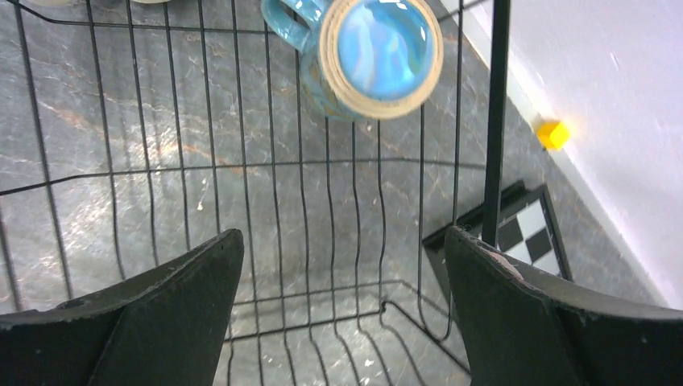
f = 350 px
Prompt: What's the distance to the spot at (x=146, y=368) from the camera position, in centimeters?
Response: The spot at (x=146, y=368) sits about 7.7 cm away.

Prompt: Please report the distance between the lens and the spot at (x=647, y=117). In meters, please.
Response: 0.348 m, roughly.

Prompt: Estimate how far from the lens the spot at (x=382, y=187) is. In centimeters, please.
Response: Maybe 38.3 cm.

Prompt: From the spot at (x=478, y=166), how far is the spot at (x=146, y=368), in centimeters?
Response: 40.4 cm or so.

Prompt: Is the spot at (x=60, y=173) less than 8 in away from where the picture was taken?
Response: no

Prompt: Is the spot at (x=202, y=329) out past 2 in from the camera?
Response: yes

